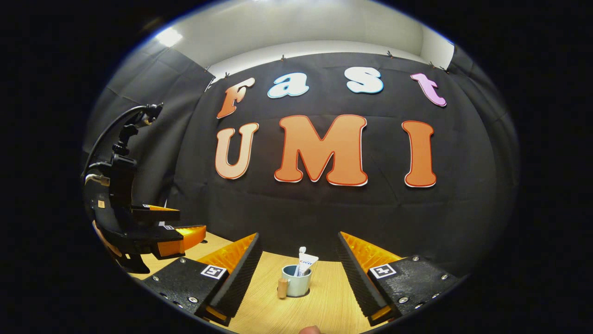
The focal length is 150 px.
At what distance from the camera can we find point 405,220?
0.40 meters

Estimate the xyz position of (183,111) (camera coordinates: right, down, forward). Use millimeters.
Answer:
(-790, -467, 698)

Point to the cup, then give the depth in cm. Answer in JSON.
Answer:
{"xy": [295, 279], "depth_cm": 28.2}

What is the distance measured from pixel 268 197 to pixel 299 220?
0.16m

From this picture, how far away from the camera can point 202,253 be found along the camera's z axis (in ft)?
1.31

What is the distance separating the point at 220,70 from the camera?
91.1 cm

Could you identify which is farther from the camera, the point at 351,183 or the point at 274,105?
the point at 274,105

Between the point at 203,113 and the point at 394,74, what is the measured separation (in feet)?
3.85

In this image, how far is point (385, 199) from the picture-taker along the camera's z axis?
17.25 inches

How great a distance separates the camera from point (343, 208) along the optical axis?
0.48 m

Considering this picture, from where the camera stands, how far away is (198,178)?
71.0 cm

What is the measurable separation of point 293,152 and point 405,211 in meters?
0.49

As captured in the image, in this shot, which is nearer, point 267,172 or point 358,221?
point 358,221

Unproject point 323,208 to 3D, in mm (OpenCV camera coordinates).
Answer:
(88, 151, 508)

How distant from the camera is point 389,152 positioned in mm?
446

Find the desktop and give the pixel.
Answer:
(324, 305)

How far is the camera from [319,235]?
0.50 meters

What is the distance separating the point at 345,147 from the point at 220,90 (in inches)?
38.59

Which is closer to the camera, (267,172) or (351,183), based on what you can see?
(351,183)
